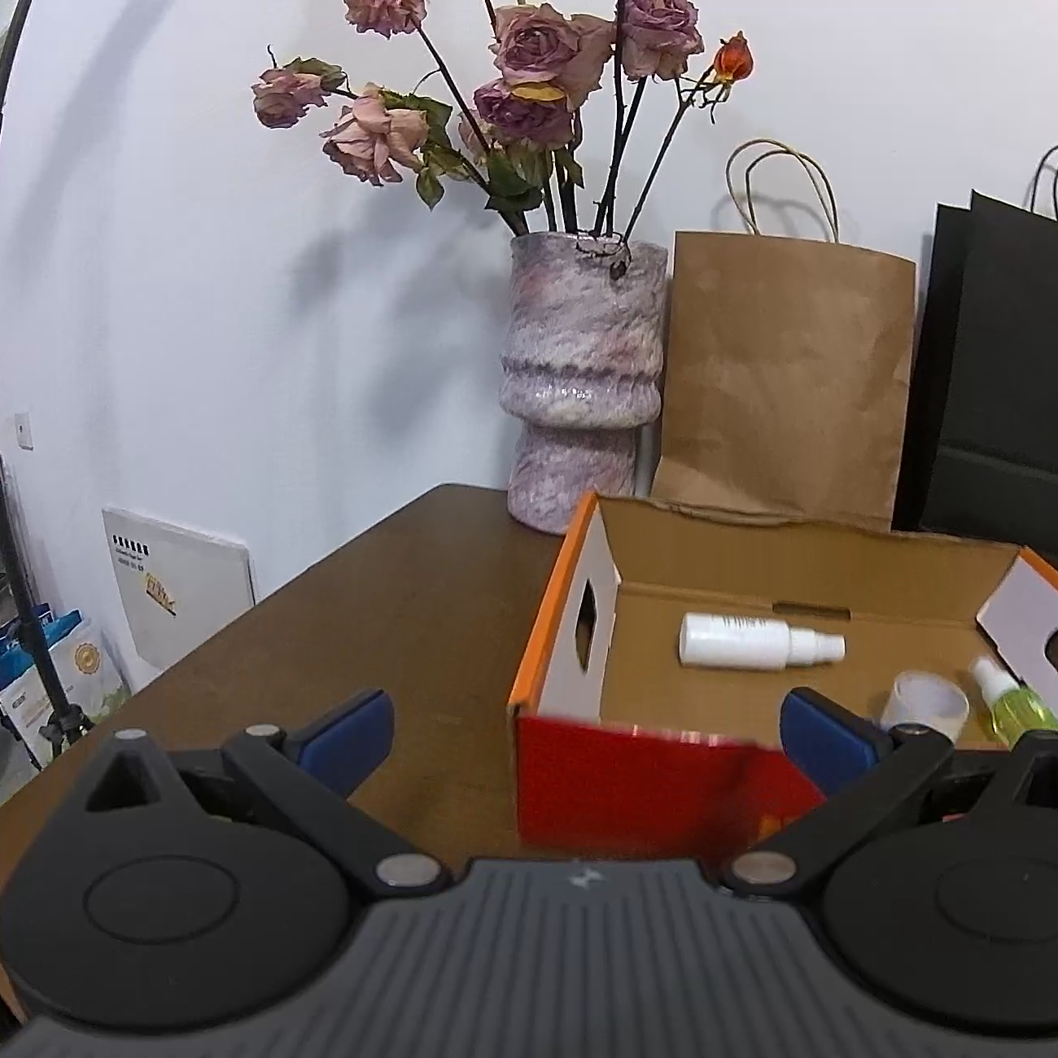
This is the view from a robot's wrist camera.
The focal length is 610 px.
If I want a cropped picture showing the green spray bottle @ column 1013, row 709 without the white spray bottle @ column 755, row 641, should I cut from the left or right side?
Left
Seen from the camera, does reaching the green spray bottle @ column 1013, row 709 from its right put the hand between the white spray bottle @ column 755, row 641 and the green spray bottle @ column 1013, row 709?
No
